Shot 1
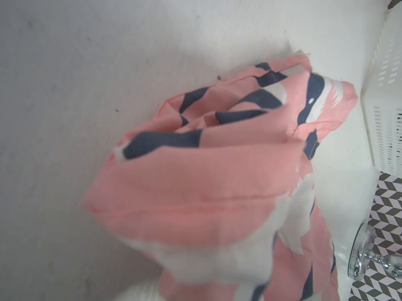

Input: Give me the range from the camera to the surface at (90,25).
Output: 66mm
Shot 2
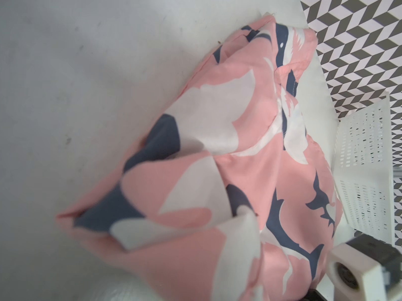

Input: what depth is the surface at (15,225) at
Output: 68mm
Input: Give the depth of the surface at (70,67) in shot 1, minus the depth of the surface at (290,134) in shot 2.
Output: -128mm
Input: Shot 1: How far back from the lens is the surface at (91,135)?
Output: 69mm
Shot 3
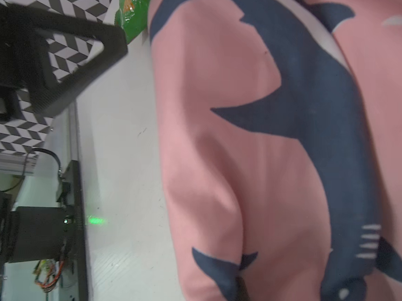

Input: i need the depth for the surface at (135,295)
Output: 205mm
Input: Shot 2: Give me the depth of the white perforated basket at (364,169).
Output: 343mm
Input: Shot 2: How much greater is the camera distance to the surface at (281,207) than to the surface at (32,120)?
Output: 94mm
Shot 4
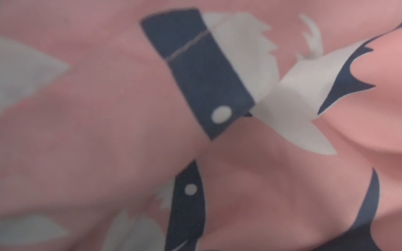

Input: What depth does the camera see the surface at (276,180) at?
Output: 98mm
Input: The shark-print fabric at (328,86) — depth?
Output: 101mm
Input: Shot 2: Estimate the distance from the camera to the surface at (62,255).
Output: 76mm
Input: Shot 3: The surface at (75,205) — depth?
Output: 336mm
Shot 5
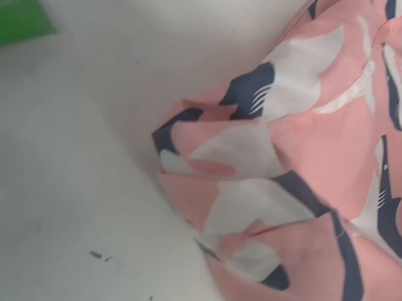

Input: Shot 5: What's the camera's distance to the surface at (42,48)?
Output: 152mm
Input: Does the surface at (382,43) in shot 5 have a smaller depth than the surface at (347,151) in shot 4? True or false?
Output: false
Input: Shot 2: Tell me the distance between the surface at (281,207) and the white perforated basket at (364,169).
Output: 322mm
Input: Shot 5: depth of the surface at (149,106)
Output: 173mm
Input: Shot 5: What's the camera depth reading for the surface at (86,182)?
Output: 156mm
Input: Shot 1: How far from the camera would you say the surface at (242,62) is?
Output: 116mm
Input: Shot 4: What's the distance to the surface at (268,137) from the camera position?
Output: 100mm
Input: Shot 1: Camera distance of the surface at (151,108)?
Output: 83mm
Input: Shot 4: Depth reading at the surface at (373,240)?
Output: 95mm
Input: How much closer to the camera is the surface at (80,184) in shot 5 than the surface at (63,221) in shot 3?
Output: 186mm
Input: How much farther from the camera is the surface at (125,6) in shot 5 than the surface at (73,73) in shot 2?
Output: 87mm
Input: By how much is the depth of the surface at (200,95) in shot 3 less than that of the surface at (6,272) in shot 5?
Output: 54mm
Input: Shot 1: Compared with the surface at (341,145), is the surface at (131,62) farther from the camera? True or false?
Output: false
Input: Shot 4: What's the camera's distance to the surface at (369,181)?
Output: 98mm
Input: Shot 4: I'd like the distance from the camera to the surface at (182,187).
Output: 100mm
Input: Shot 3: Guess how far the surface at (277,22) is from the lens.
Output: 92mm
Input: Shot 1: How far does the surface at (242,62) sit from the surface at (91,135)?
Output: 101mm
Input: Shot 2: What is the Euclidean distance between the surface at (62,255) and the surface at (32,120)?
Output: 55mm
